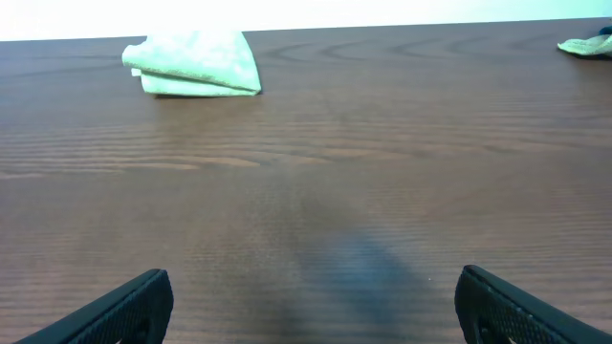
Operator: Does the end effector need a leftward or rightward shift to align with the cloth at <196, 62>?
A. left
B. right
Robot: A. left
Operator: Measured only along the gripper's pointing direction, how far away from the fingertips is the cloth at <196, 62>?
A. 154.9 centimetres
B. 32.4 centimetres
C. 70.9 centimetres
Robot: B. 32.4 centimetres
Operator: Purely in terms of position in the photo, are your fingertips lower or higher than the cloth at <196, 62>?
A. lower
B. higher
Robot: A. lower
